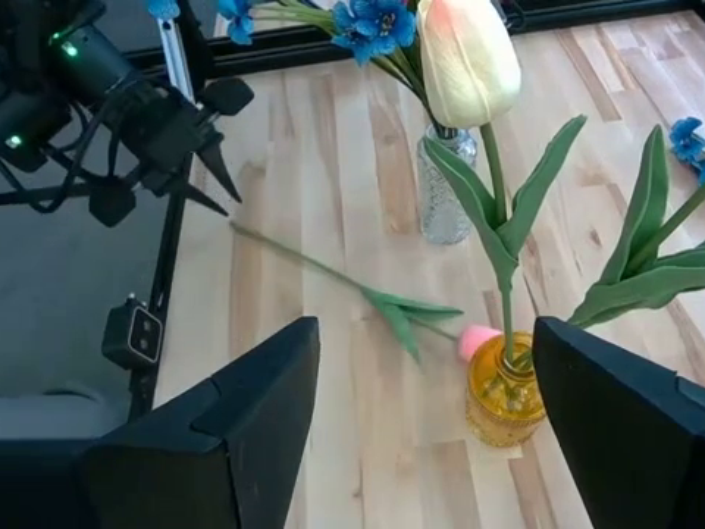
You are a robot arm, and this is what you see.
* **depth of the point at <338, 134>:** 23.9 inches
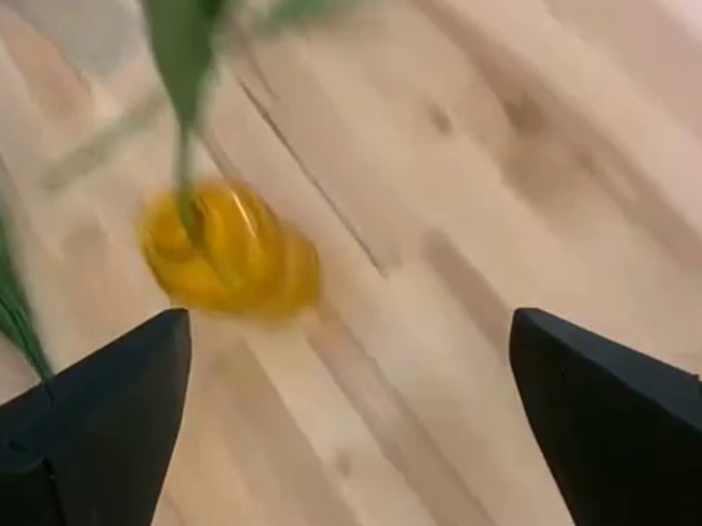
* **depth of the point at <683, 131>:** 12.6 inches
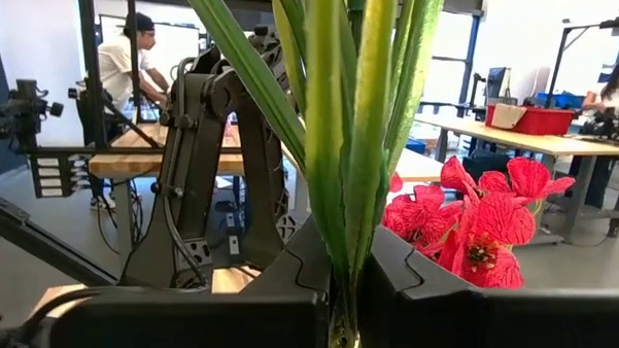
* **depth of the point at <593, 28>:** 117.0 inches
